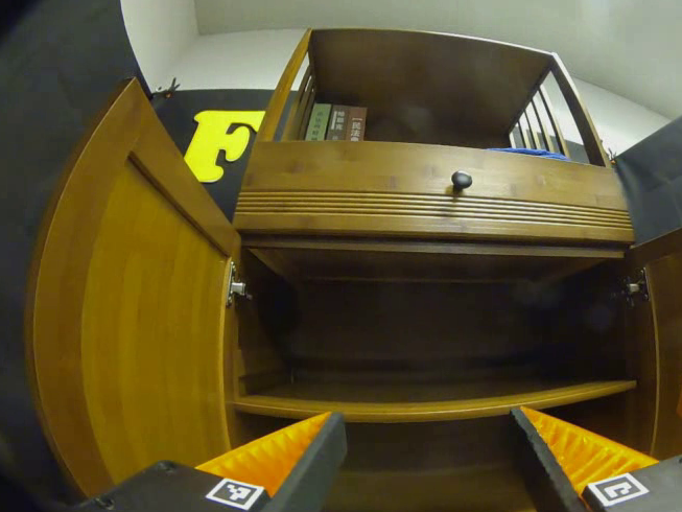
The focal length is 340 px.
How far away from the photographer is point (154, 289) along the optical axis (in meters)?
0.206

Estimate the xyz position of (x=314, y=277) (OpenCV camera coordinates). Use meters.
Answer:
(-0.058, 0.053, 0.732)

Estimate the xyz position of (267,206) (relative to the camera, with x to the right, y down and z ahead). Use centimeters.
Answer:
(-9.3, -6.9, 40.9)

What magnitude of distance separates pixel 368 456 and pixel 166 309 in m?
0.671

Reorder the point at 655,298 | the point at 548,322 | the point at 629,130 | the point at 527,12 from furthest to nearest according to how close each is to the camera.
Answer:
the point at 629,130, the point at 527,12, the point at 548,322, the point at 655,298

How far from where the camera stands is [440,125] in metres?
0.887

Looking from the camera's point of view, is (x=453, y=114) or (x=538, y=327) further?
(x=453, y=114)

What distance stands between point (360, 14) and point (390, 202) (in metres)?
2.108

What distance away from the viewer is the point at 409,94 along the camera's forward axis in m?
0.780

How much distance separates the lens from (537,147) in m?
0.708

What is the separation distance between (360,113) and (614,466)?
84.2 centimetres

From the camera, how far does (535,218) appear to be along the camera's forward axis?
1.227 feet

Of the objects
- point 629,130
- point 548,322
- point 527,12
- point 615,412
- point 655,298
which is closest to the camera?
point 655,298

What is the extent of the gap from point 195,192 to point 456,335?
61.1cm

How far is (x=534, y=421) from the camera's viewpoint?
10.9 cm

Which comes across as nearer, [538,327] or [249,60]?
[538,327]

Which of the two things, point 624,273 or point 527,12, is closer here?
point 624,273

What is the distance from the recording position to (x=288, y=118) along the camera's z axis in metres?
0.642

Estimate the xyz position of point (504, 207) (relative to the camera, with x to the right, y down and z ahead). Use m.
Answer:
(0.206, -0.072, 0.384)

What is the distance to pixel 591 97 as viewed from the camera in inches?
66.15

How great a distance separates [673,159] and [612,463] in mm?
1430

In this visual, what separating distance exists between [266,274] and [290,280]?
0.491 ft

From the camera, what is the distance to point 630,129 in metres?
1.586
